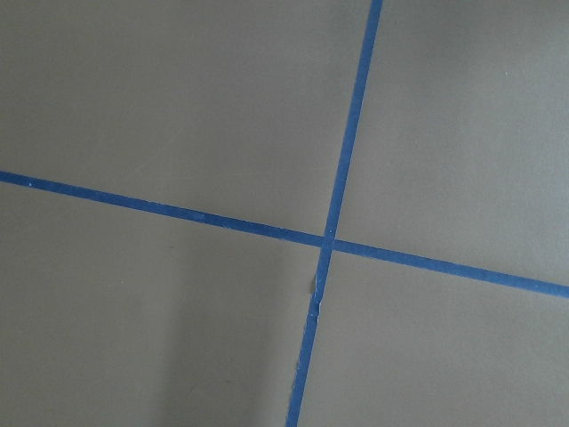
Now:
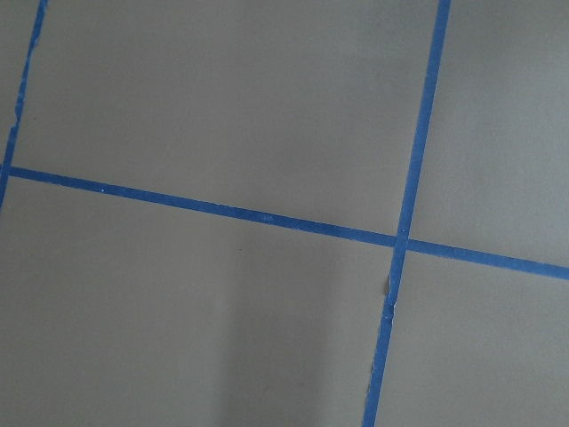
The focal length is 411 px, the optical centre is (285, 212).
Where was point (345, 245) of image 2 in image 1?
[274, 245]
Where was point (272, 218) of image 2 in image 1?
[203, 216]
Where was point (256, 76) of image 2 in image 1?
[191, 74]
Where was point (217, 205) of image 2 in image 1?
[148, 202]
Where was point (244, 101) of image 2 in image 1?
[179, 99]
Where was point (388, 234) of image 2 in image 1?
[316, 234]
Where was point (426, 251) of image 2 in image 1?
[351, 251]
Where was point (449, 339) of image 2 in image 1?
[370, 336]
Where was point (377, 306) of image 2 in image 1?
[303, 304]
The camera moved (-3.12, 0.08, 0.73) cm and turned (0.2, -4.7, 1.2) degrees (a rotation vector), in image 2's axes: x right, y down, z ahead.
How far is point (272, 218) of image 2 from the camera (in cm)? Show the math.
Match in image 1: (203, 216)
Lens distortion: small
With the camera's turn undone = (203, 216) rotated by (-0.2, 4.7, -1.2) degrees = (238, 219)
Shift in x = 238 - 272 = -34 px
Pixels from centre = 238 - 285 = -47 px
Depth = (focal length * move right - pixels from centre * move ahead) / shift = (411 * (-3.12) - (-47) * 0.73) / (-34) = (-1282.32 - (-34.31)) / (-34) = -1248.01 / (-34) = 36.7 cm
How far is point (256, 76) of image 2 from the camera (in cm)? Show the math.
Match in image 1: (191, 74)
Lens distortion: small
With the camera's turn undone = (191, 74) rotated by (-0.2, 4.7, -1.2) degrees = (223, 79)
Shift in x = 223 - 256 = -33 px
Pixels from centre = 223 - 285 = -62 px
Depth = (focal length * move right - pixels from centre * move ahead) / shift = (411 * (-3.12) - (-62) * 0.73) / (-33) = (-1282.32 - (-45.26)) / (-33) = -1237.06 / (-33) = 37.5 cm
